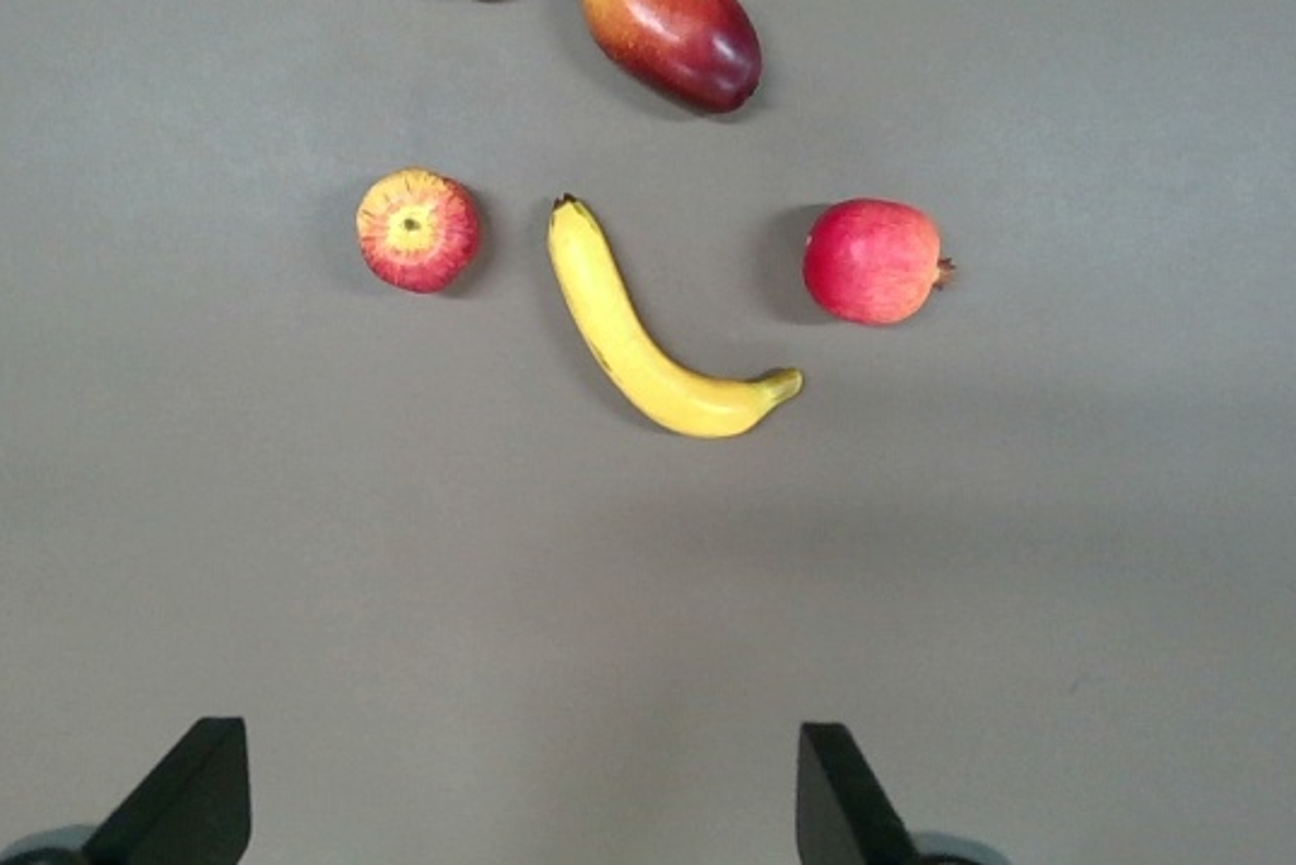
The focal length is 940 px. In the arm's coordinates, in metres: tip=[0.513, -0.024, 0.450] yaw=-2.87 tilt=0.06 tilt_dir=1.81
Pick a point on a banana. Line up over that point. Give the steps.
Banana: pixel (699, 405)
Where the gripper would land: (567, 411)
Error right in the picture ~ 0.083 m
Error up in the picture ~ 0.006 m
Picture right, in the arm's axes = (cos(yaw), sin(yaw)) = (cos(-2.87), sin(-2.87)) = (-0.963, -0.268)
Picture up, in the arm's axes = (-sin(yaw), cos(yaw)) = (0.268, -0.963)
Move = error right * picture right + error up * picture up = 0.083 * (-0.963, -0.268) + 0.006 * (0.268, -0.963) = (-0.078, -0.028) m
New position = tip + move = (0.513, -0.024) + (-0.078, -0.028) = (0.435, -0.052) m
Length of the move = sqrt((-0.078)**2 + (-0.028)**2) = 0.083 m
Lined up before the move (within 0.02 m)? 0.083 >= 0.02, so no
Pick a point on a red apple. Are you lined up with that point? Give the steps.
Red apple: pixel (420, 227)
Where the gripper would land: (567, 411)
Error right in the picture ~ -0.080 m
Error up in the picture ~ 0.117 m
Picture right, in the arm's axes = (cos(yaw), sin(yaw)) = (cos(-2.87), sin(-2.87)) = (-0.963, -0.268)
Picture up, in the arm's axes = (-sin(yaw), cos(yaw)) = (0.268, -0.963)
Move = error right * picture right + error up * picture up = -0.080 * (-0.963, -0.268) + 0.117 * (0.268, -0.963) = (0.108, -0.091) m
New position = tip + move = (0.513, -0.024) + (0.108, -0.091) = (0.621, -0.115) m
Length of the move = sqrt(0.108**2 + (-0.091)**2) = 0.141 m
Lined up (within 0.02 m)? 0.141 >= 0.02, so no
